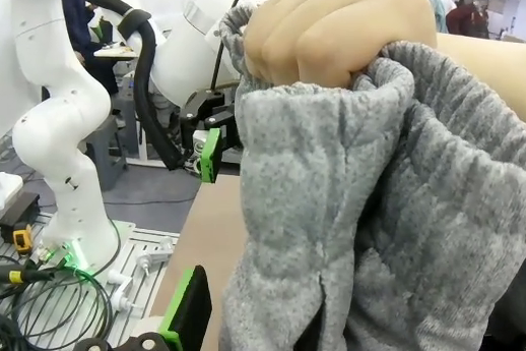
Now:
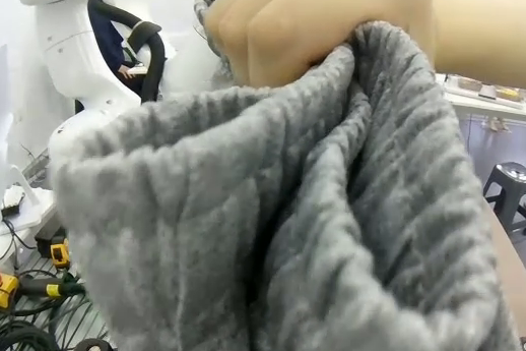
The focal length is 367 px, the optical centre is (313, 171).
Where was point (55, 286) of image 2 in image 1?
[17, 272]
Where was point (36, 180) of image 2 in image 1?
[0, 161]
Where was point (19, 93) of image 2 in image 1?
out of view
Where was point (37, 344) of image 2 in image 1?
[1, 331]
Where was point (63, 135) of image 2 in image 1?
[27, 125]
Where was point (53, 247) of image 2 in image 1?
[15, 233]
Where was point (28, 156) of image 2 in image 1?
out of view
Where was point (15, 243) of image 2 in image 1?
out of view
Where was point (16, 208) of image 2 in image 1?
out of view
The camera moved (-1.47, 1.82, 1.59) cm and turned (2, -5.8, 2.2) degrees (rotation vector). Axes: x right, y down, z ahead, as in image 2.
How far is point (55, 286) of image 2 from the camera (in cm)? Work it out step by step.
Same point in image 1: (17, 272)
Lens distortion: too large to triangulate
Depth by eye ~ 60.0 cm
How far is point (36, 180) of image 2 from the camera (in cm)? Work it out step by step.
Same point in image 1: (0, 161)
Lens distortion: too large to triangulate
Depth by eye ~ 226.2 cm
